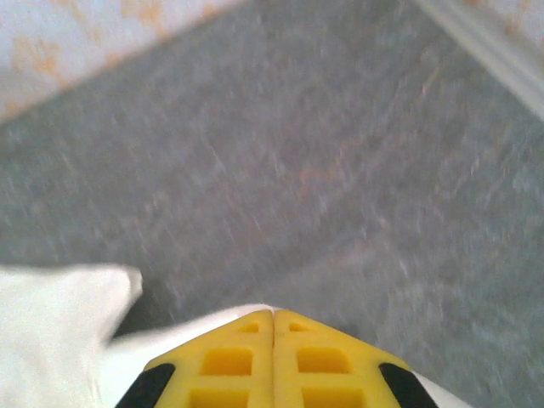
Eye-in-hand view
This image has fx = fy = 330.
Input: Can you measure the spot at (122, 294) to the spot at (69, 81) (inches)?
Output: ~12 inches
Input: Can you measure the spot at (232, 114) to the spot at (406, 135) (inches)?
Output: ~7 inches
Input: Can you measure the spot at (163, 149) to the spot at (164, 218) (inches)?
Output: ~3 inches
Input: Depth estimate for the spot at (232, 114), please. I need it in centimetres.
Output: ~35 centimetres
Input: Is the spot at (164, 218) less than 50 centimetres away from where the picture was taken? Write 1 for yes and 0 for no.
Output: 1
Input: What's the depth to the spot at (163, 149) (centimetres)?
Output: ~35 centimetres
